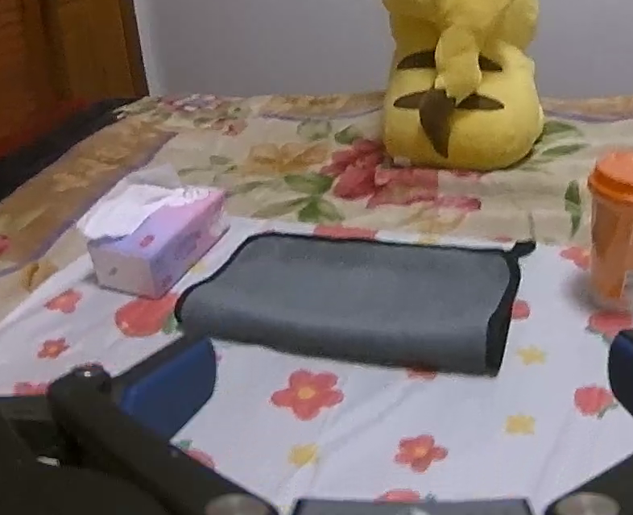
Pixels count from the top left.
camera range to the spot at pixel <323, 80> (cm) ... 194
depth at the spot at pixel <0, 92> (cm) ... 97
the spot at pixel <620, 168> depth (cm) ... 45
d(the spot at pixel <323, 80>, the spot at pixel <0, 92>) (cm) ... 119
